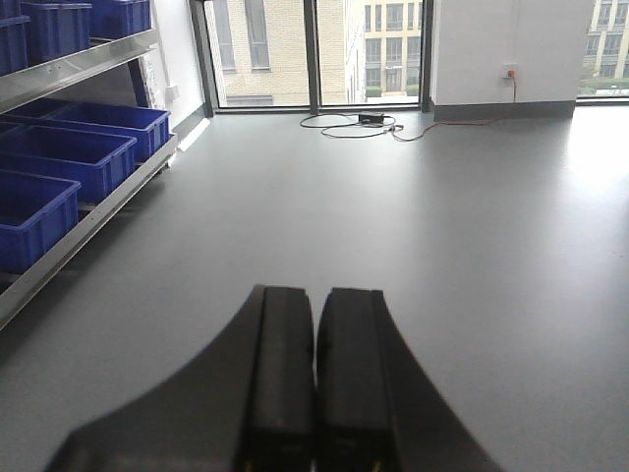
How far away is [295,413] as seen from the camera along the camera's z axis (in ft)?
0.278

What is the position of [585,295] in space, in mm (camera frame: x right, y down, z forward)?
(851, 244, 1488)

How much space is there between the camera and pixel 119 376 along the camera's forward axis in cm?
131.9

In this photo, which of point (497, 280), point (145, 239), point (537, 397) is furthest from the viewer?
point (145, 239)

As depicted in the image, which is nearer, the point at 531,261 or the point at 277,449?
the point at 277,449

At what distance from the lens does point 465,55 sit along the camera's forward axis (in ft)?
9.615

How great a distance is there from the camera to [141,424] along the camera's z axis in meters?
0.071

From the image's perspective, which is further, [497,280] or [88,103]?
[88,103]

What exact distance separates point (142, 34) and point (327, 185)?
112.9 cm

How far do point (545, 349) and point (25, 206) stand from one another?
1662 millimetres

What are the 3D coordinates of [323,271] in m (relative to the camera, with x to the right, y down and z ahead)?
(0.069, 0.199, 1.697)

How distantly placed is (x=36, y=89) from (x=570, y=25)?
275.2 centimetres

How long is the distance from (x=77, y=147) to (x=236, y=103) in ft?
5.512

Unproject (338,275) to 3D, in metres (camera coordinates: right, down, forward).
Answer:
(0.118, 0.210, 1.672)

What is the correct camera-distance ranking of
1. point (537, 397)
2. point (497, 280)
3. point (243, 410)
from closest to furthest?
point (243, 410), point (537, 397), point (497, 280)

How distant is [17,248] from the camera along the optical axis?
1.373m

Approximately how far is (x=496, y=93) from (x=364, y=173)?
1.159 m

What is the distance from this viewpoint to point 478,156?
8.346 ft

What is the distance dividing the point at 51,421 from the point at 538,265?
1.507 meters

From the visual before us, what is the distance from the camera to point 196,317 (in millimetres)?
1522

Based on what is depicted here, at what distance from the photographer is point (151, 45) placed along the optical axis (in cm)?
242.6

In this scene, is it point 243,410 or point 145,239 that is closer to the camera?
point 243,410

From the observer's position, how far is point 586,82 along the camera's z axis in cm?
317.8
